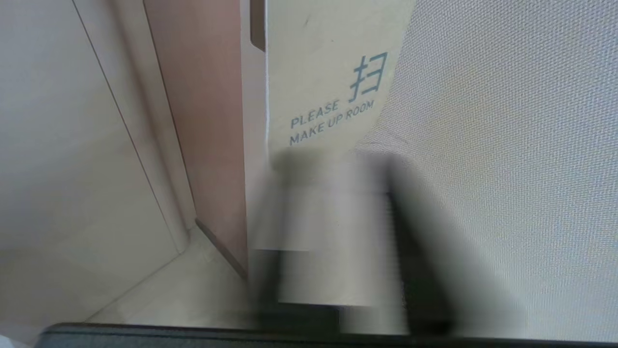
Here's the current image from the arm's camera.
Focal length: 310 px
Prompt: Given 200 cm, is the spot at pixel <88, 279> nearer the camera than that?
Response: yes

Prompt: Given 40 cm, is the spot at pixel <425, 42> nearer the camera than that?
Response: yes

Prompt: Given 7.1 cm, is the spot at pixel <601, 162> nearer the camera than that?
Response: no

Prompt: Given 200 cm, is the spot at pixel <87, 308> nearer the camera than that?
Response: yes

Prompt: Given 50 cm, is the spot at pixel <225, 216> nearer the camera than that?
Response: no

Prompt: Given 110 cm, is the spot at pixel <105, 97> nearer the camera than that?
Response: yes

